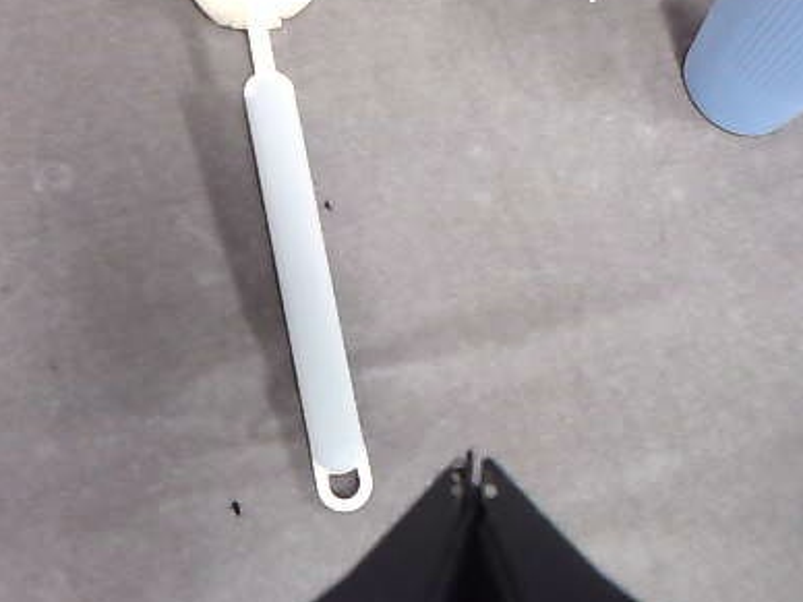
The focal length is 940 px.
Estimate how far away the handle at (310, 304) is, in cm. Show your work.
Real size ≈ 16.8 cm
Edge pixels: (267, 69), (349, 510)
Apparent size = √((349 − 267)² + (510 − 69)²) = 449 px
Distance from the camera = focal length × real size / apparent size = 940 × 16.8 / 449 = 35.2 cm
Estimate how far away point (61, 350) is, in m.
0.326
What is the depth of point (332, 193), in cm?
37.4
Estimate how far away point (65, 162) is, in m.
0.351
